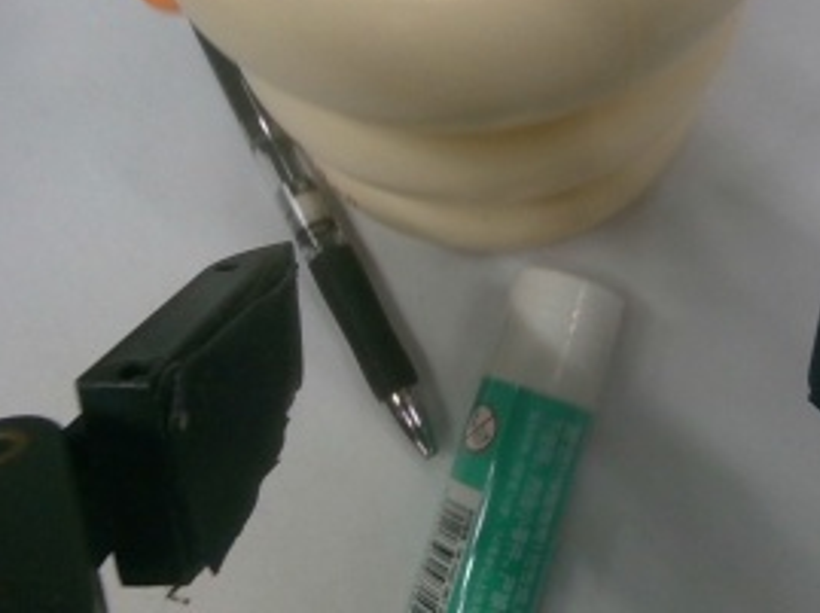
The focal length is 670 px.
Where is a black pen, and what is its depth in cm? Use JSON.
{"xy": [321, 239], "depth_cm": 16.1}
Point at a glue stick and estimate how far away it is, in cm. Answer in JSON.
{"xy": [483, 568], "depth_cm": 12.6}
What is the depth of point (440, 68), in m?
0.08
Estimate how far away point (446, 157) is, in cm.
10.8
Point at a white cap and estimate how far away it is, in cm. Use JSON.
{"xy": [565, 312], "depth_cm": 13.9}
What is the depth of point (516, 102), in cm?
8.7
